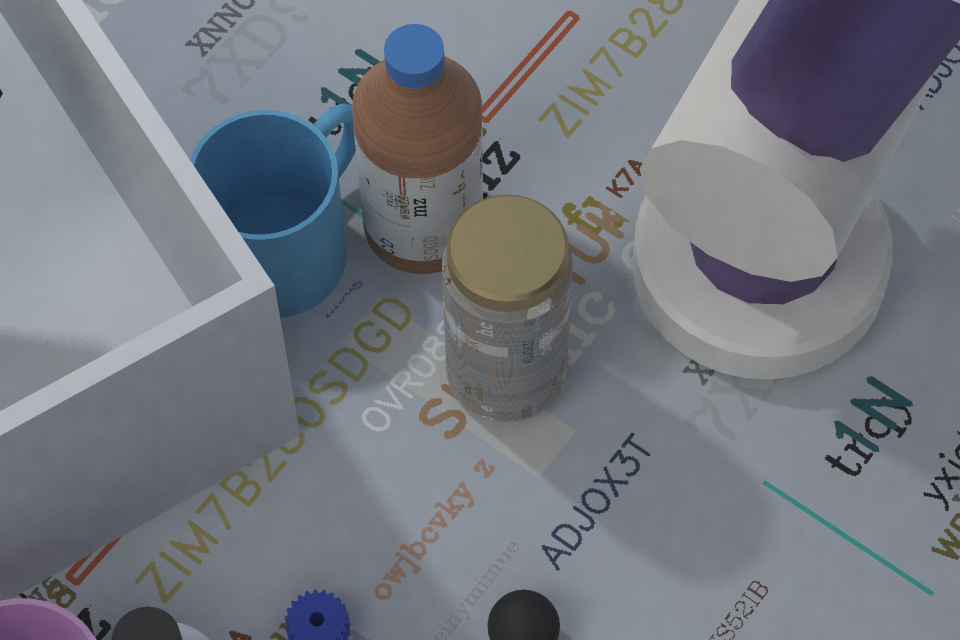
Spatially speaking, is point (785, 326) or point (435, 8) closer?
point (785, 326)

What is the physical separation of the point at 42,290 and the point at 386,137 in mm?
233

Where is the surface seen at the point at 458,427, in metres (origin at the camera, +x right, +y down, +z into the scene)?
(-0.012, 0.058, 1.298)

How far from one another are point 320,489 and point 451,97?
0.222m

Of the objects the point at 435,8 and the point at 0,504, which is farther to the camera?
the point at 435,8

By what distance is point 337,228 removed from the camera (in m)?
1.296

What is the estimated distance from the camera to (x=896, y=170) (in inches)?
53.96

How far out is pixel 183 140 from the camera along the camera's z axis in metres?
1.382

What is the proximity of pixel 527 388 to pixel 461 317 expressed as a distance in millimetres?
74

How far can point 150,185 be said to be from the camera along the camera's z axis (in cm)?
125.0

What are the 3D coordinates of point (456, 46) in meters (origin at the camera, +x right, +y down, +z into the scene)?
(-0.014, -0.160, 1.411)

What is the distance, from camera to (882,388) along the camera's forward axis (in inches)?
51.47

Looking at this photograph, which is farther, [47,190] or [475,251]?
[47,190]

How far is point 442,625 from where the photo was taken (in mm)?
1246

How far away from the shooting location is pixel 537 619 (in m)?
1.210

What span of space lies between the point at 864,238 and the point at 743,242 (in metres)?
0.130

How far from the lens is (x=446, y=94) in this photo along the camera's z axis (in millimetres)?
1223
